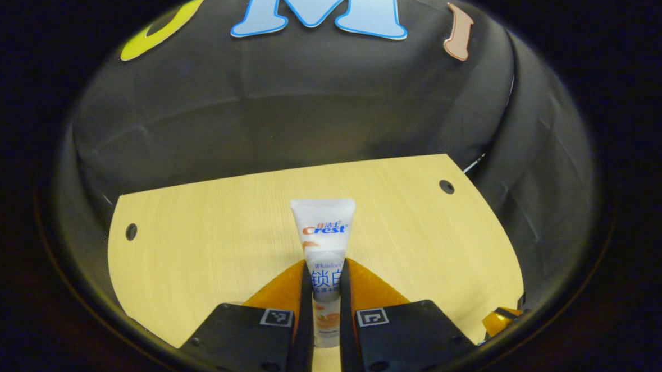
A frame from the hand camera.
**How far is the point at (405, 220) from me, looking through this camera? Answer in inches. A rough figure will do. Digits only.**
13

**How far is the point at (315, 265) from me, looking through this camera? Answer in inches. A rough figure will do. Digits only.**
4

**How far is the toothpaste at (323, 243) from me, looking through this camera? Answer in inches. A rough figure will do. Digits only.**
4

**How far is the point at (396, 165) from me, looking through this camera? Answer in inches. A rough figure will do. Digits only.**
16

**How far is the point at (447, 197) from me, looking through this camera? Answer in inches. A rough figure will do. Digits only.**
16

**How far is the point at (331, 263) from me, looking through this camera? Answer in inches. A rough figure will do. Digits only.**
4

**Tell me the distance from the camera to the point at (420, 112). Answer in inches. A rough figure will do. Digits only.**
16

